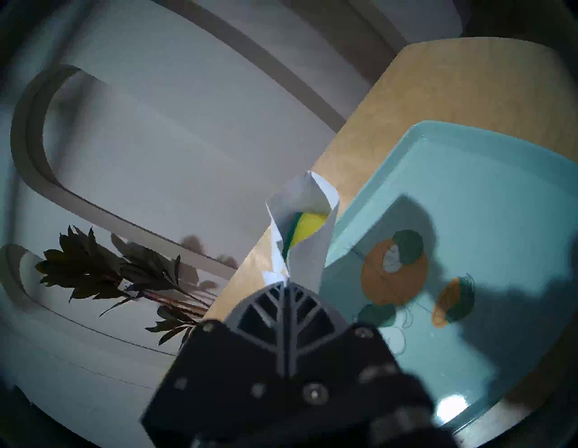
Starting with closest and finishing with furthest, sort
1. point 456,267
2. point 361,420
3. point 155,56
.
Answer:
point 361,420 < point 456,267 < point 155,56

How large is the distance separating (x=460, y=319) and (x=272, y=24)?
1.66 metres

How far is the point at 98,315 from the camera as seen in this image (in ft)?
5.38

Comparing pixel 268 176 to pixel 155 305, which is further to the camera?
pixel 155 305

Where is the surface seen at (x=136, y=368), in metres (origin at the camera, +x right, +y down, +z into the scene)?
(-1.420, 1.389, 1.777)

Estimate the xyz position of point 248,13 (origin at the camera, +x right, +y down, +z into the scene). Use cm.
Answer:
(-22.4, -125.8, 111.4)

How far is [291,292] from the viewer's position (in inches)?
4.25

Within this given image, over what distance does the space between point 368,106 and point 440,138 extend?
20.4 cm

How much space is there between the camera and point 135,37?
0.89 metres

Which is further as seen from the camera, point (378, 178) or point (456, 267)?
point (378, 178)

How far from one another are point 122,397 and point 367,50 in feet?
12.82

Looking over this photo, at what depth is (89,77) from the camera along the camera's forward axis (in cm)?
101.3

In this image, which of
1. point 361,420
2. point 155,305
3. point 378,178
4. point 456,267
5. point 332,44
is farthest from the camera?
point 155,305

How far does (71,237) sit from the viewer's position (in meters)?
1.04

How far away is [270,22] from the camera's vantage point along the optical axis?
1.16 m

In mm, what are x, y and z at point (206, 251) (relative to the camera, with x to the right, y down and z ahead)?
(-629, 230, 1704)

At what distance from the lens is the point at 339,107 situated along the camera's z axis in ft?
4.88

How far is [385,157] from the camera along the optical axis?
0.29m

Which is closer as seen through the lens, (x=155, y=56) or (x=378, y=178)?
(x=378, y=178)

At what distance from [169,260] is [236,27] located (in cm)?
154.5

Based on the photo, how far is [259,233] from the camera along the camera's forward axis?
5.729 feet

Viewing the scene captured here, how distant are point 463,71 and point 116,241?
5.665ft

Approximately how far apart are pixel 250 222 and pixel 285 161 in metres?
0.56
